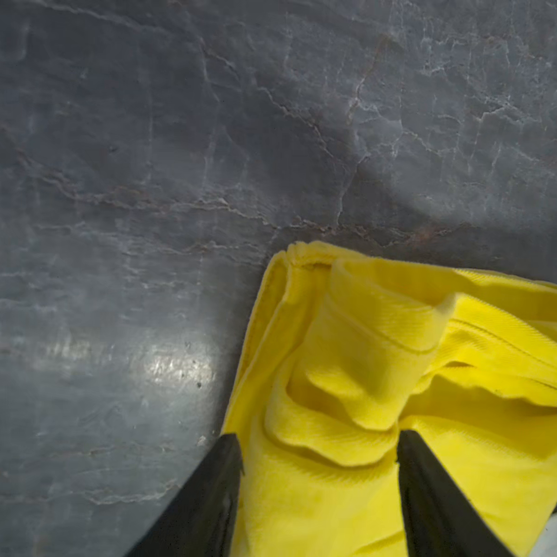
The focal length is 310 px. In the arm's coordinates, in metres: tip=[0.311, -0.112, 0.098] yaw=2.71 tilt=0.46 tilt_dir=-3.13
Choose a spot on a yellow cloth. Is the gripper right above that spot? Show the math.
Yellow cloth: pixel (504, 364)
Spot straight below the gripper: (262, 362)
Gap right in the image ~ 0.131 m
Gap up in the image ~ -0.020 m
Image right, in the arm's axes = (cos(yaw), sin(yaw)) = (cos(2.71), sin(2.71)) = (-0.908, 0.418)
Image up, in the arm's axes = (-sin(yaw), cos(yaw)) = (-0.418, -0.908)
Move = gap right * image right + gap up * image up = 0.131 * (-0.908, 0.418) + (-0.020) * (-0.418, -0.908) = (-0.111, 0.073) m
Goal = tip + move = (0.311, -0.112) + (-0.111, 0.073) = (0.200, -0.039) m
Length of the move = sqrt((-0.111)**2 + 0.073**2) = 0.133 m
Lined up (within 0.02 m)? 0.133 >= 0.02, so no
